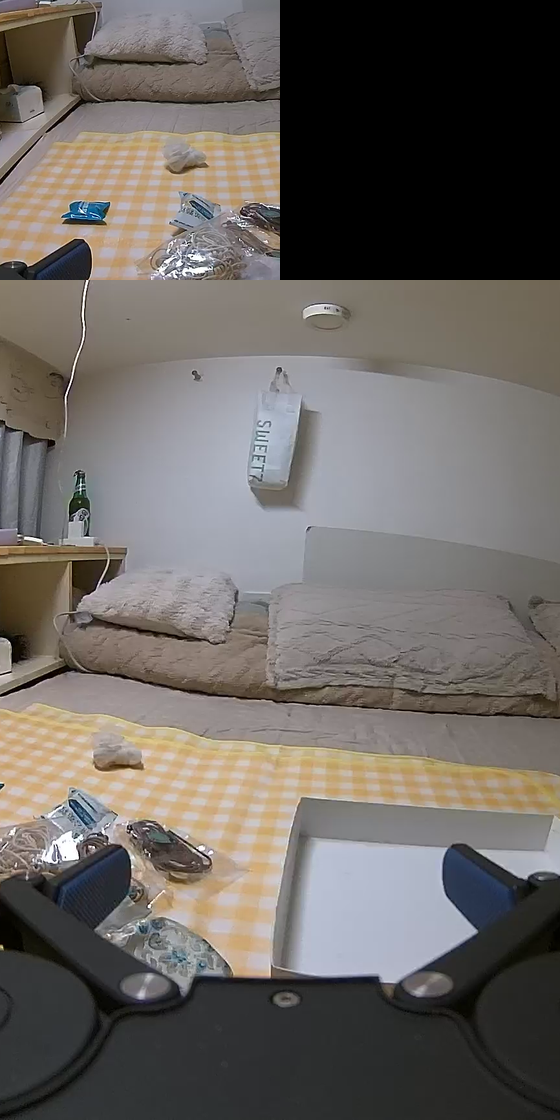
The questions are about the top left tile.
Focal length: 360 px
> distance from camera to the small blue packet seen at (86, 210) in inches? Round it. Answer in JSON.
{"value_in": 20}
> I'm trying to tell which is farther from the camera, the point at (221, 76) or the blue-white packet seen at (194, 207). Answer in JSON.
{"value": "point at (221, 76)"}
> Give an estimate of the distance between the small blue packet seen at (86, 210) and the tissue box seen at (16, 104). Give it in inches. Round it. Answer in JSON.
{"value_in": 20}
